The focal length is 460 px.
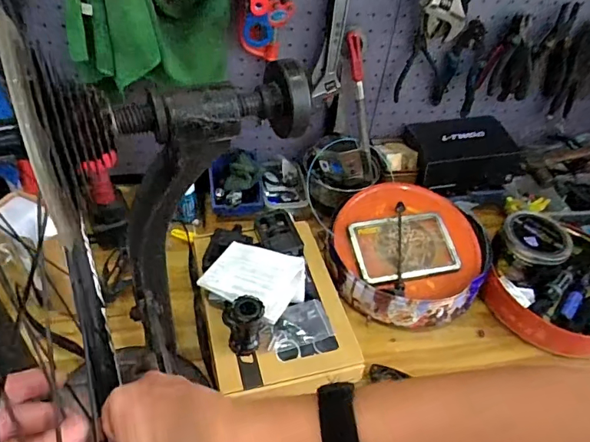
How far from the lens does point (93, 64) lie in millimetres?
756

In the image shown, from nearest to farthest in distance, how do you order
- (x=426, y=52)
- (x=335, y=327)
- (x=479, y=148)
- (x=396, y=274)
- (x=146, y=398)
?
(x=146, y=398)
(x=335, y=327)
(x=396, y=274)
(x=426, y=52)
(x=479, y=148)

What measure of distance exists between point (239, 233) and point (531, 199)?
0.673m

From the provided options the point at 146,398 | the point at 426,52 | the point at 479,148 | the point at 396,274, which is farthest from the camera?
the point at 479,148

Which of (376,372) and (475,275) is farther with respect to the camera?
(475,275)

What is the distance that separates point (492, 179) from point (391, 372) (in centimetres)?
51.2

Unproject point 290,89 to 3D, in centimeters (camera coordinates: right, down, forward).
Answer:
(-0.3, -9.5, 33.4)

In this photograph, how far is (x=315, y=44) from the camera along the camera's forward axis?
86.5cm

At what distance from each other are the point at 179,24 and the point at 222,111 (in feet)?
1.663

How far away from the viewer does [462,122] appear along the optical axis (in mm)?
991

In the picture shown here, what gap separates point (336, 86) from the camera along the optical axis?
899mm

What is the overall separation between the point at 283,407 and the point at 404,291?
0.562 m

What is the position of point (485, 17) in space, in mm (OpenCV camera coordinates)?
(361, -386, 879)

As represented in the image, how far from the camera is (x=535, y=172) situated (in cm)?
104.5

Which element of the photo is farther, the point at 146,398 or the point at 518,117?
the point at 518,117

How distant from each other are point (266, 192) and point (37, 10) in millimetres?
524

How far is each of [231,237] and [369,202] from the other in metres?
0.262

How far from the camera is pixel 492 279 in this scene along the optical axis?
0.843 m

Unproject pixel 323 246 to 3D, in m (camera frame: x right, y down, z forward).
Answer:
(0.059, 0.053, 0.948)

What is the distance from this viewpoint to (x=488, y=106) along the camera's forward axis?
979 mm

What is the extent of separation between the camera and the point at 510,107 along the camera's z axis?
40.23 inches

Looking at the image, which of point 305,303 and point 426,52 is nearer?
point 305,303

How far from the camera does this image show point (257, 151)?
3.280 ft
